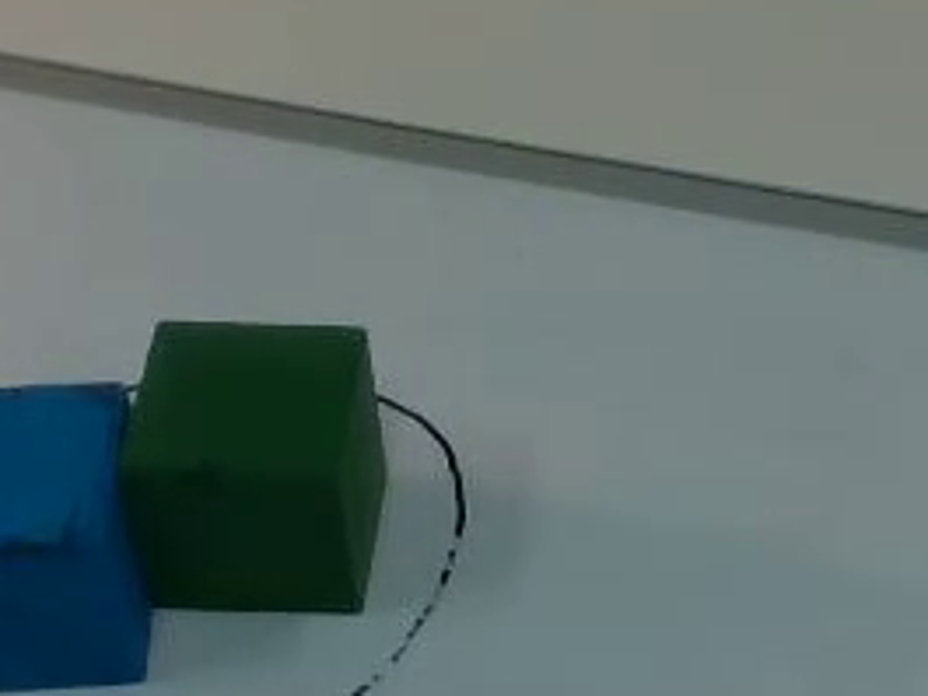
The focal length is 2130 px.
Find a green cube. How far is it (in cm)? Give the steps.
Location: (257, 445)
Opposite edges: (252, 327), (252, 610)
Size in pixels = 610 - 327 = 283 px
Physical size: about 6.6 cm
Depth = focal length * physical size / size in pixels = 2130 * 6.6 / 283 = 49.7 cm
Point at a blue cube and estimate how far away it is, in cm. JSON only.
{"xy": [8, 568], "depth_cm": 45.6}
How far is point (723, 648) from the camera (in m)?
0.49
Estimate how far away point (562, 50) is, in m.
0.66
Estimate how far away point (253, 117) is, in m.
0.64
